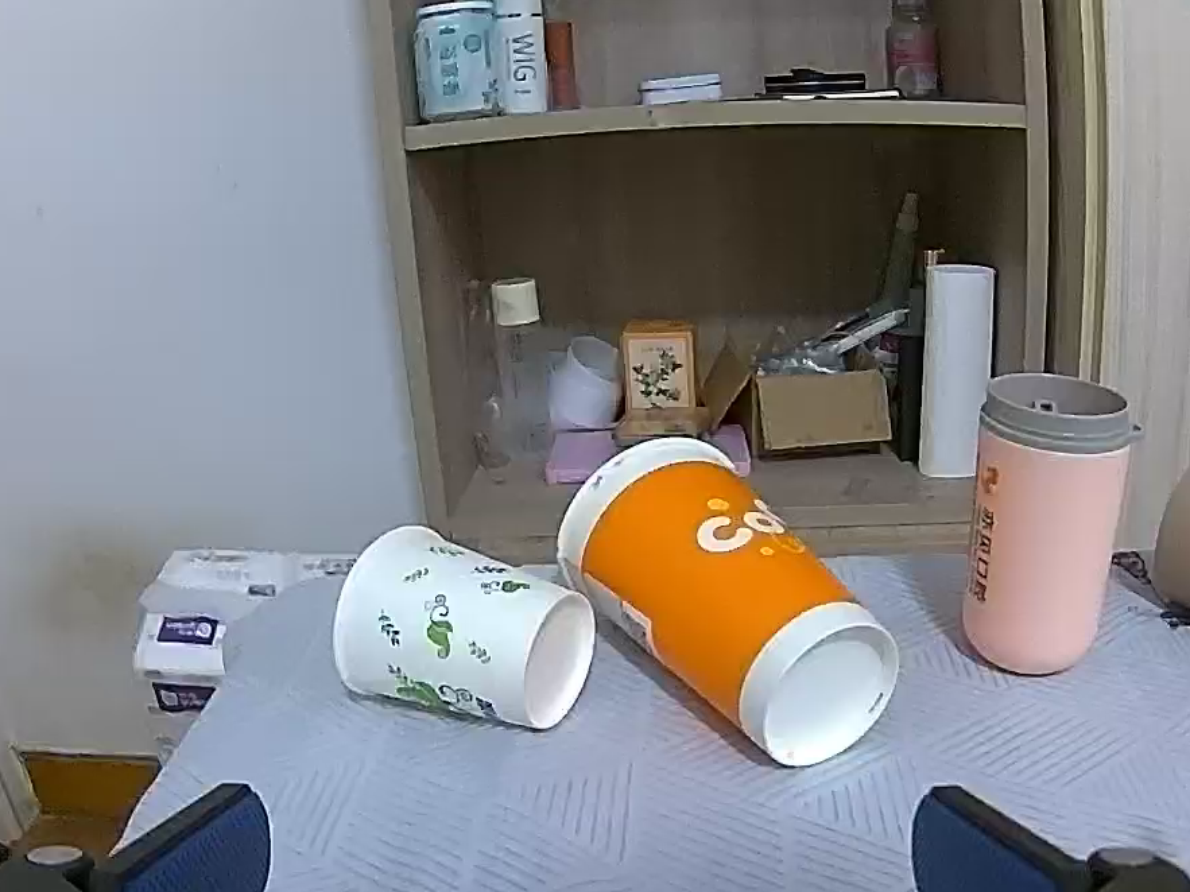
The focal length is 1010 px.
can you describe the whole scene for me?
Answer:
a table covered with a pale patterned cloth has two paper cups lying on their sides and a drink tumbler standing upright. behind it is a wooden shelf unit holding bottles, boxes and other odds and ends. two gripper fingers show at the bottom edge.
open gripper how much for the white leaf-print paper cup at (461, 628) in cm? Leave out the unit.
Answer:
6.6
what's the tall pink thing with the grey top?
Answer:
it's a tumbler with dark writing down its side.
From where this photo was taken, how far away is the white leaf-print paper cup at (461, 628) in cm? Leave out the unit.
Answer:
38.7
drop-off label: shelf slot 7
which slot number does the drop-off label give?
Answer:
slot 7
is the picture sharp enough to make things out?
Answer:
yes, it's a little soft and grainy but the main objects are clear.
